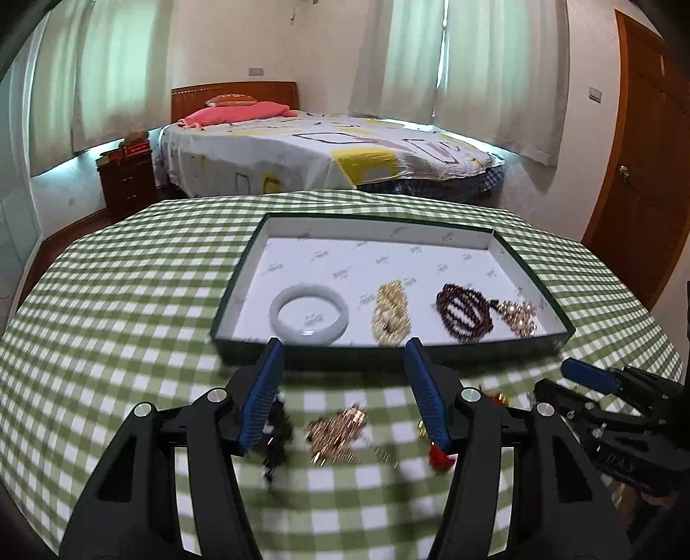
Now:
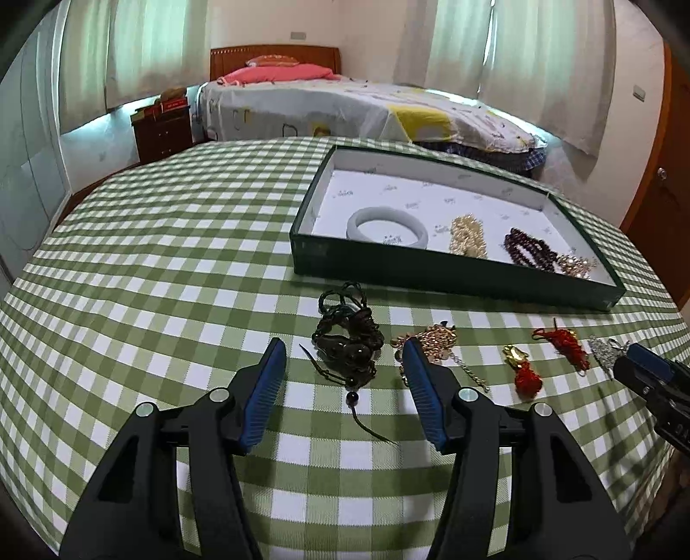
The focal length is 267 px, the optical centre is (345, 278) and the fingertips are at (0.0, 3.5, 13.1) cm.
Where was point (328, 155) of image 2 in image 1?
[259, 227]
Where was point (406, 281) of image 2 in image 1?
[322, 366]
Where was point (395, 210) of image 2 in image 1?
[320, 285]
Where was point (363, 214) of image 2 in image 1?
[286, 296]
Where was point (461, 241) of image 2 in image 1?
[384, 313]
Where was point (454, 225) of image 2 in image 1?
[379, 294]
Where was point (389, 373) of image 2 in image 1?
[300, 456]
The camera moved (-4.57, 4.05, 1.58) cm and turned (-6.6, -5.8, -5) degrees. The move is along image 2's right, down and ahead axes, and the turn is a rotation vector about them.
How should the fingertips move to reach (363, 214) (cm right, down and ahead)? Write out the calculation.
Same point in image 1: (286, 296)
Lens distortion: small
Without the rotation = (286, 296) rotated by (6.6, 5.8, 5) degrees = (314, 261)
Shift in x = 314 - 363 = -49 px
Pixels from centre = 314 - 345 = -31 px
Depth = (focal length * move right - pixels from centre * move ahead) / shift = (267 * (-4.57) - (-31) * 1.58) / (-49) = (-1220.19 - (-48.98)) / (-49) = -1171.21 / (-49) = 23.9 cm
Right of the camera = (x - centre x) * depth / focal length = (363 - 345) * 23.9 / 267 = 1.6 cm
Down from the camera = (y - centre y) * depth / focal length = (214 - 278) * 23.9 / 267 = -5.7 cm
Offset = (right, down, depth) - fingertips = (1.6, -5.7, 23.9) - (0.0, 3.5, 13.1) = (1.6, -9.2, 10.8) cm
Between the fingers? no
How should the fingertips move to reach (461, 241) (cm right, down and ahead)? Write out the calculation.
Same point in image 1: (384, 313)
Lens distortion: too large to triangulate
Depth ≈ 21.8 cm
Right of the camera ≈ 10.2 cm
Down from the camera ≈ -3.2 cm
Offset = (right, down, depth) - fingertips = (10.2, -3.2, 21.8) - (0.0, 3.5, 13.1) = (10.2, -6.7, 8.7) cm
Between the fingers? no
